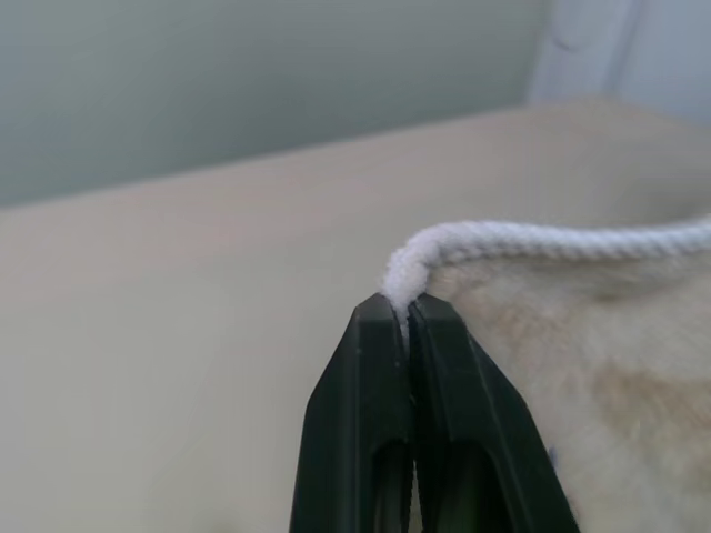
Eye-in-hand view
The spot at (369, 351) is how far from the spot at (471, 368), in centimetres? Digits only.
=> 1.6
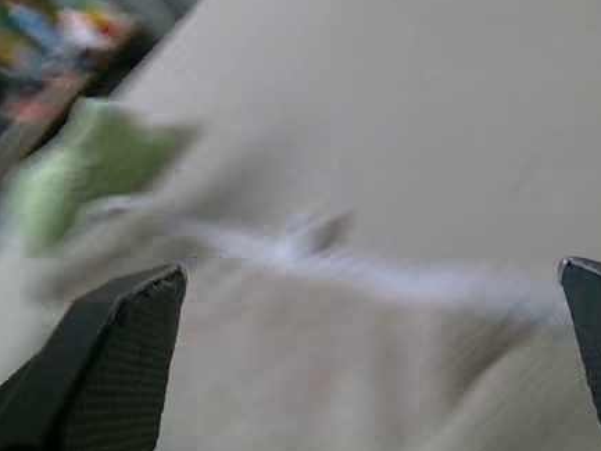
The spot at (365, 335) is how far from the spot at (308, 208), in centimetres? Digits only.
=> 10.5
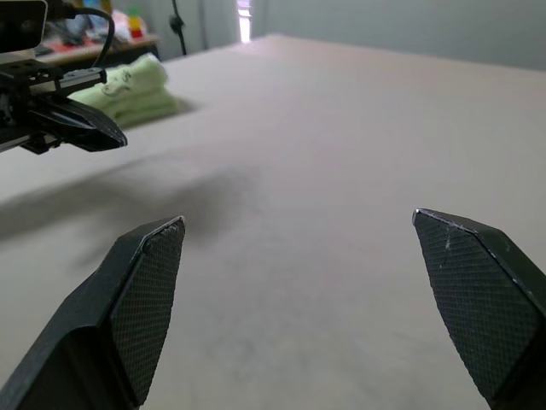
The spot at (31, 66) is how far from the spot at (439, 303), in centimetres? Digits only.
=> 28.8
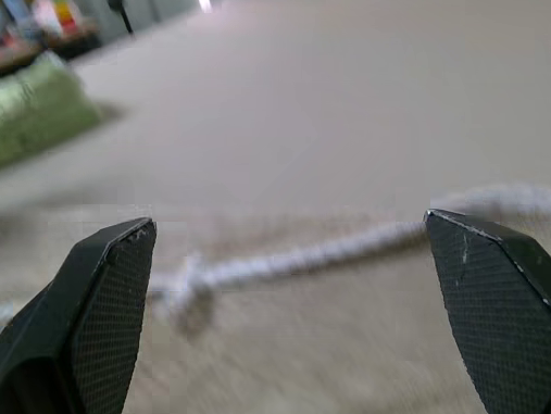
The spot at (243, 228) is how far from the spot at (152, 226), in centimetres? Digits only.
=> 16.3
